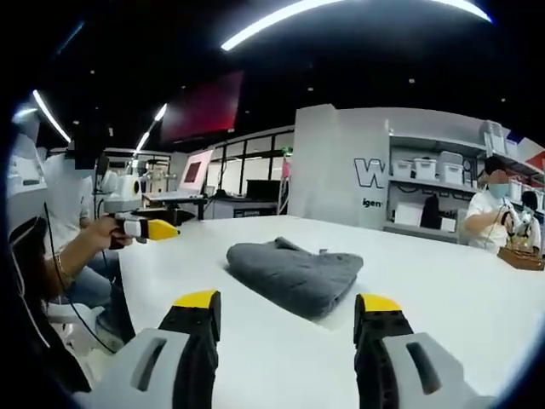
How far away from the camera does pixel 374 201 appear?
2526 mm

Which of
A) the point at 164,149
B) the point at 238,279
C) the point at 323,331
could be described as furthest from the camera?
the point at 164,149

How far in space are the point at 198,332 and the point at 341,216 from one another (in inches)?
53.83

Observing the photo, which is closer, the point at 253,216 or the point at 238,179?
the point at 253,216

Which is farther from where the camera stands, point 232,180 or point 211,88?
point 232,180

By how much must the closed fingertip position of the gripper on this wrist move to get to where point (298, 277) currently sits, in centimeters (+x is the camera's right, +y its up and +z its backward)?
(1.6, -4.6, -14.3)

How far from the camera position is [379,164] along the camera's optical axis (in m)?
2.449

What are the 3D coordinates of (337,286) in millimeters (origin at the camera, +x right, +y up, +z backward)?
(82, -108, -239)

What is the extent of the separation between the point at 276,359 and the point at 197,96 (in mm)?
1098

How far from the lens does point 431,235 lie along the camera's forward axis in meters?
1.724

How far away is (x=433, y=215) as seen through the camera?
1.739 m

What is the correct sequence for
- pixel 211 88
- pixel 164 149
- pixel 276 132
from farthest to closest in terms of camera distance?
pixel 164 149 → pixel 276 132 → pixel 211 88

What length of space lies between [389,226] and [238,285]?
218.1cm

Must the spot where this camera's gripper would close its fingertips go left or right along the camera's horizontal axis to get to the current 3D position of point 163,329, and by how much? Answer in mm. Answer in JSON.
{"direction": "left", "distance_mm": 65}

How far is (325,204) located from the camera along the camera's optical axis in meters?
1.432

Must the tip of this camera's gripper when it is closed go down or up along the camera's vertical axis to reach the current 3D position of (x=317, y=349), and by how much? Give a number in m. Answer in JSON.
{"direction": "down", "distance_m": 0.105}

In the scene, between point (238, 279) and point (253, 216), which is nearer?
point (238, 279)

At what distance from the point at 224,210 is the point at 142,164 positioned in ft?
14.409

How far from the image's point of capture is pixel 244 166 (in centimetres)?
470.6

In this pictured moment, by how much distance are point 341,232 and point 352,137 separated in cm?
239.4

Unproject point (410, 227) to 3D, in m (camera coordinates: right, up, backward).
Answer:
(1.554, -0.181, -1.771)

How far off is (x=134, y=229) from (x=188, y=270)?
162 millimetres

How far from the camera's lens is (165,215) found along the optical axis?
1.036 feet

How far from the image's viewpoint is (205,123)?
2.425ft

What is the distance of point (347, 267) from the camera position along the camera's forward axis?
0.298 m

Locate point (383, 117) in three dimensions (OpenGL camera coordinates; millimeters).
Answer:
(1686, 1583, -2313)

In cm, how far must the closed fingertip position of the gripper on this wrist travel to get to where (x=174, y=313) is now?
8.8
